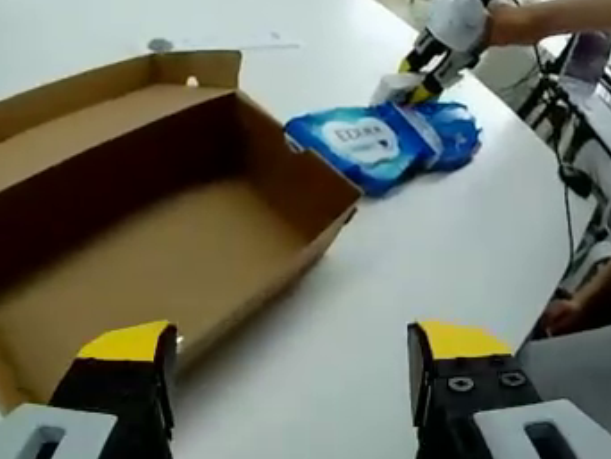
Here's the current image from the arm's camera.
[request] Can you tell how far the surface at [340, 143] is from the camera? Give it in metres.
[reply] 0.42 metres.
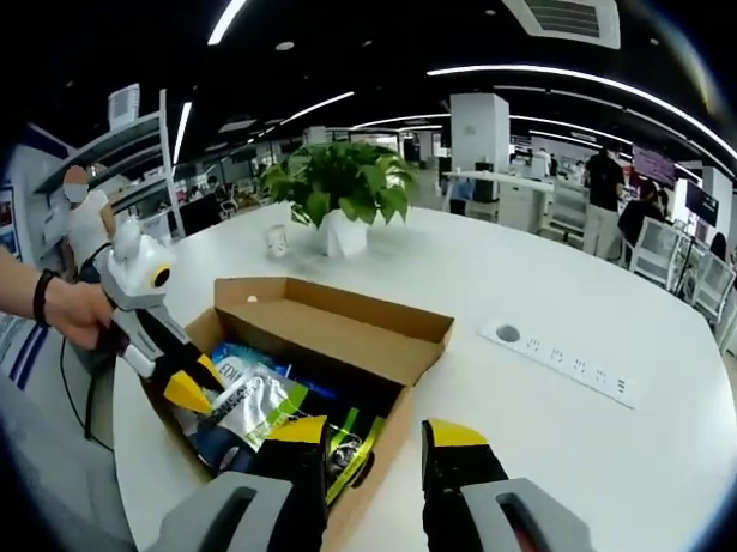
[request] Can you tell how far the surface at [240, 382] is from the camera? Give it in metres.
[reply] 0.22 metres.
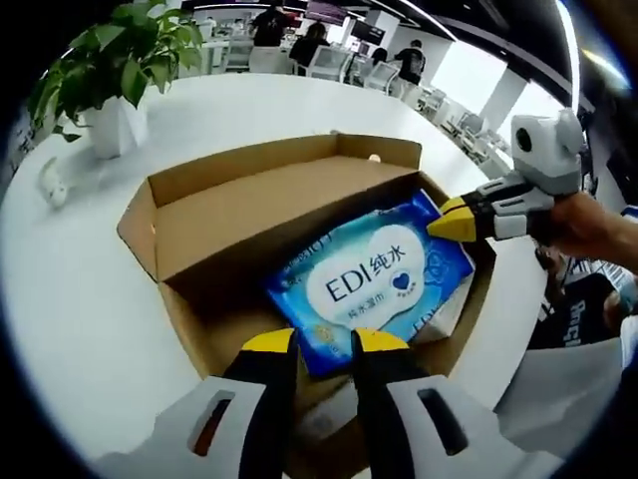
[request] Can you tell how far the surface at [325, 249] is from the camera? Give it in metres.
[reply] 0.17 metres.
